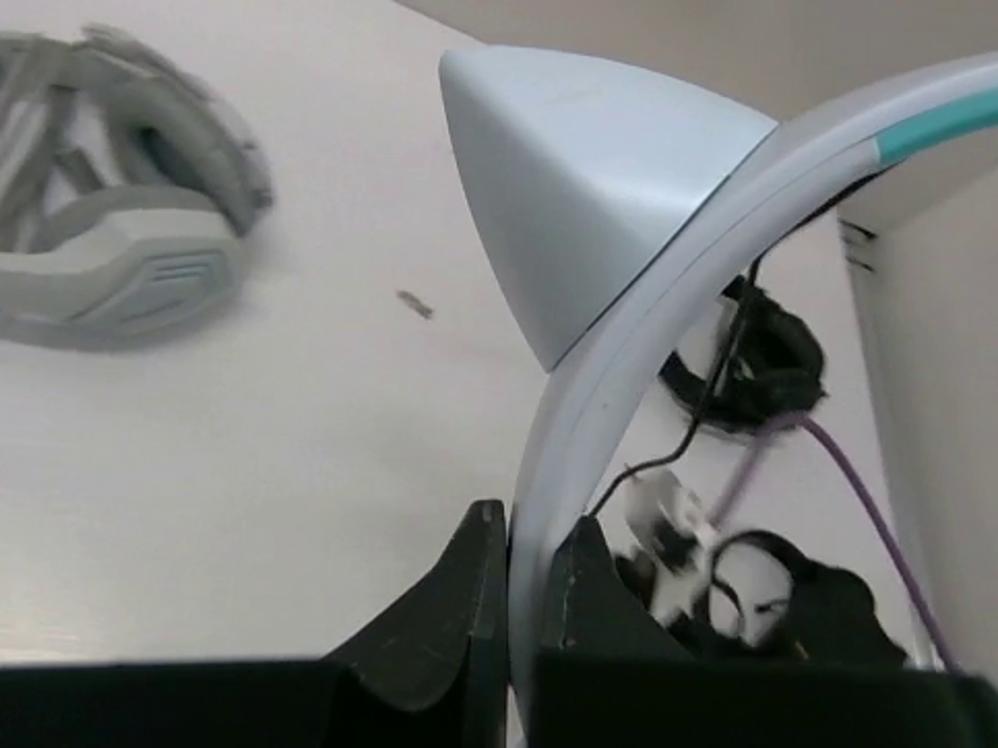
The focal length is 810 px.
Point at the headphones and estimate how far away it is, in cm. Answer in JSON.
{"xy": [139, 255], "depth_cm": 44.8}
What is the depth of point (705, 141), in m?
0.115
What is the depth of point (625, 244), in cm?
11.2
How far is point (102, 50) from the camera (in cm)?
48.5
